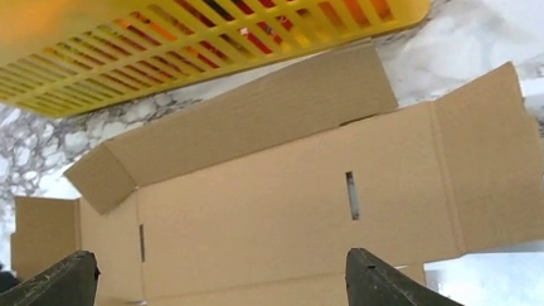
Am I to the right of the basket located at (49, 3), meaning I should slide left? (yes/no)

Yes

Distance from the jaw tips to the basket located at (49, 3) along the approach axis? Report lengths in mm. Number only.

198

